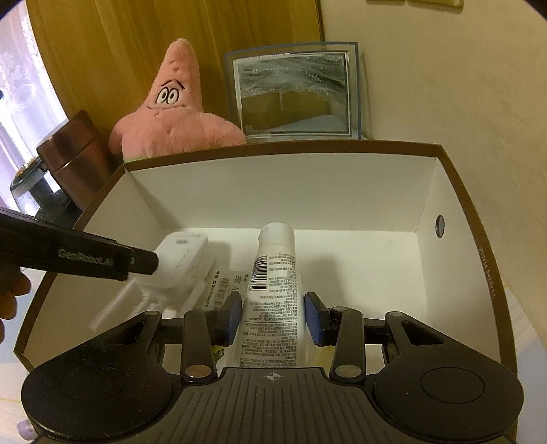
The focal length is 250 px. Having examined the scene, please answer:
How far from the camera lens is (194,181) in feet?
0.860

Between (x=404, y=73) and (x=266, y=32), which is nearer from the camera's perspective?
(x=404, y=73)

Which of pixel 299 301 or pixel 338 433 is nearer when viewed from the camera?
pixel 338 433

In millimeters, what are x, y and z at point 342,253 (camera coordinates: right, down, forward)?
(74, 18, 267)

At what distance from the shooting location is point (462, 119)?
0.650 ft

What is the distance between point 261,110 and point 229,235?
22.2 cm

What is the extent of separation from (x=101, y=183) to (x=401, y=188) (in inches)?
16.76

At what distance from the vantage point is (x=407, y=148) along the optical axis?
0.189m

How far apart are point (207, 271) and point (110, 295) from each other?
12.2 centimetres

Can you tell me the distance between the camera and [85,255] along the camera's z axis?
0.300ft

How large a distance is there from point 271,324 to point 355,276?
0.496 feet

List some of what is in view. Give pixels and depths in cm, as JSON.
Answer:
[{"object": "small labelled packet", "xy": [225, 284], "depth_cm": 23.7}, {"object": "pink star plush", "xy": [174, 112], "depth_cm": 31.2}, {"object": "brown-rimmed white box", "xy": [280, 147], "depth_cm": 21.7}, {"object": "brown cylindrical canister", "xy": [75, 154], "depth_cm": 29.2}]

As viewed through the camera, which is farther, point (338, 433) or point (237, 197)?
point (237, 197)

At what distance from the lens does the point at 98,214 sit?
23.0 centimetres

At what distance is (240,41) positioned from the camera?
34.2 cm

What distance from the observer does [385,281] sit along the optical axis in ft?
0.778

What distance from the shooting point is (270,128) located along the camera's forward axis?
40.5 cm

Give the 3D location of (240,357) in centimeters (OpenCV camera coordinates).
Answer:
(-1.5, 5.8, 11.2)
